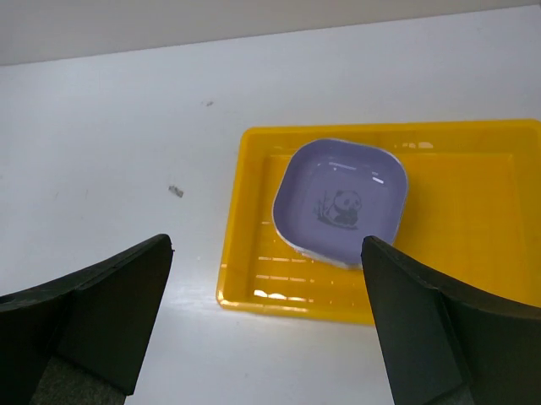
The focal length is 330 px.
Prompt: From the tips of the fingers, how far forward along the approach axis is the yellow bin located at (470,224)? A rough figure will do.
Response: 16 centimeters

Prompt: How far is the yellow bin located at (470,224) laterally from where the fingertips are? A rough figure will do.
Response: Right: 25 centimeters

